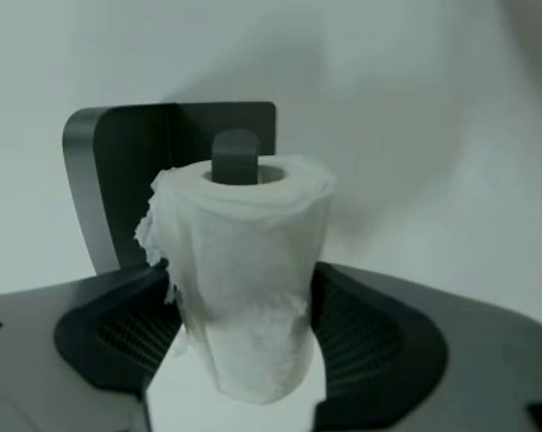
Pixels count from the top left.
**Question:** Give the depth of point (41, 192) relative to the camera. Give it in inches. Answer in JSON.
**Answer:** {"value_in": 8.2}

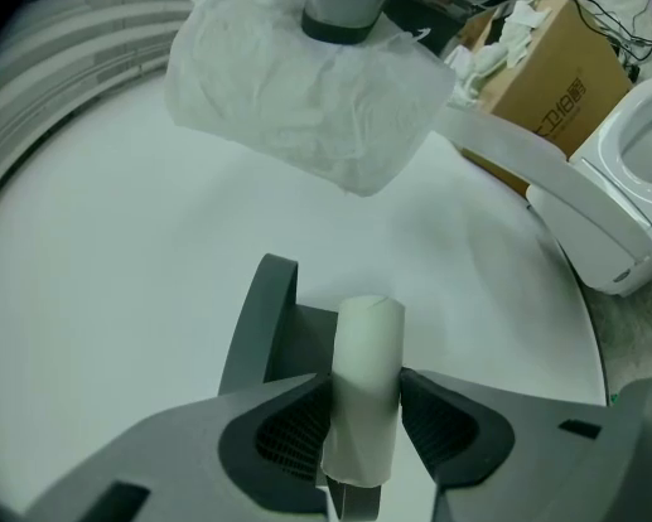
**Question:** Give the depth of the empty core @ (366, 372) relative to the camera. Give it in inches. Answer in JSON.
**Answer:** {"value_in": 3.3}

